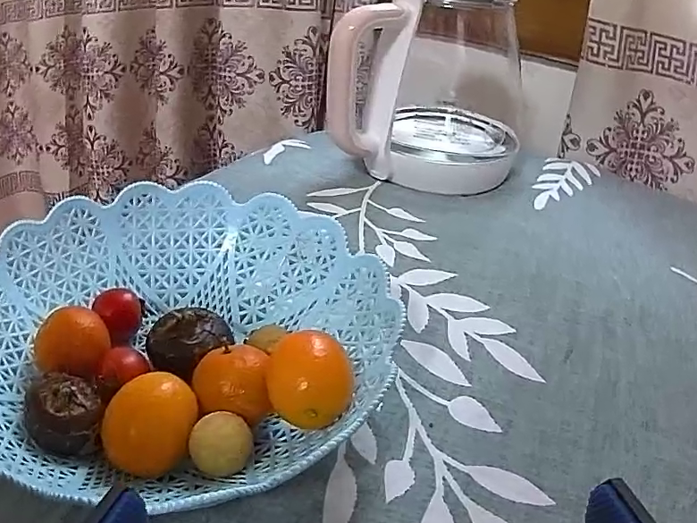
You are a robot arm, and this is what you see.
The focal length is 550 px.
Question: Checking: how far is the orange at (309, 367) from my camera right now (centimetres)?
Answer: 21.2 centimetres.

Question: The kettle at (443, 110) vs the cherry tomato at (121, 364), which is nearer the lens?
Answer: The cherry tomato.

Question: The blue lattice basket at (260, 263) — depth (centimetres)?
Answer: 30.9 centimetres.

Question: Any idea how far the blue lattice basket at (260, 263) is from the kettle at (443, 110) (centimetres)?
Answer: 26.6 centimetres.

Question: What gripper opening do I need for the orange at (309, 367) (centimetres)?
Answer: 3.5 centimetres.

